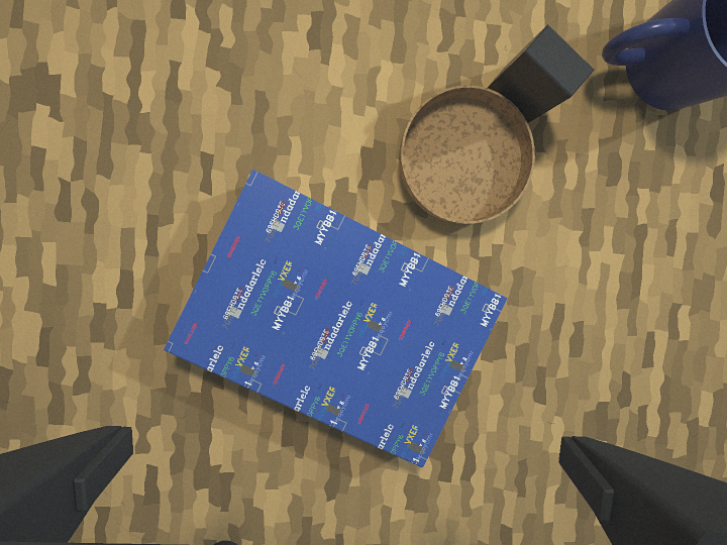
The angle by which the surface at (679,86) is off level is 86 degrees.
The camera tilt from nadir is 6 degrees.
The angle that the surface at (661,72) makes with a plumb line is 4 degrees.
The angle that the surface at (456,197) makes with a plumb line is 90 degrees.
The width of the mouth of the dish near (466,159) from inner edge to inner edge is 0.086 metres.
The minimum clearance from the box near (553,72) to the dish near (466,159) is 0.004 metres.
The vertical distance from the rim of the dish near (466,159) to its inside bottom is 0.016 metres.
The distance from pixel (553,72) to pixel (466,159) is 0.077 metres.
